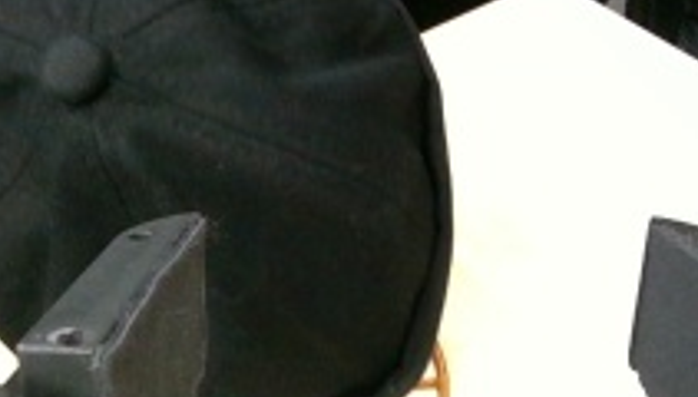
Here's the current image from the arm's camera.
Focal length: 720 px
Find the distance between the cap @ column 180, row 143 and the camera. Answer: Its depth is about 0.176 m.
Guess how far the spot at column 372, row 173 is from the lens. Answer: Its depth is about 0.197 m.
Is the spot at column 219, row 107 out past 0.4 m from the camera? Answer: no
